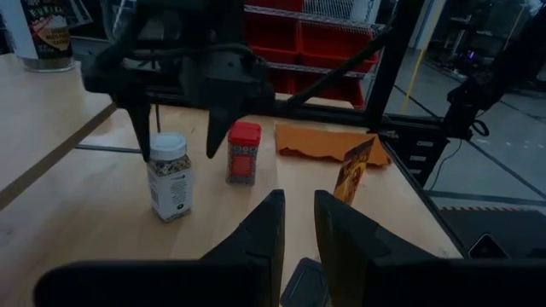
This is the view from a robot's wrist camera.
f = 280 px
Would a gripper nudging the white lid straight to the image's vertical midline push it right or left?
A) right
B) left
=> A
If you stood in front of the camera facing into its lens, which hand would be on the side of the white lid: right or left?
A) right
B) left
=> A
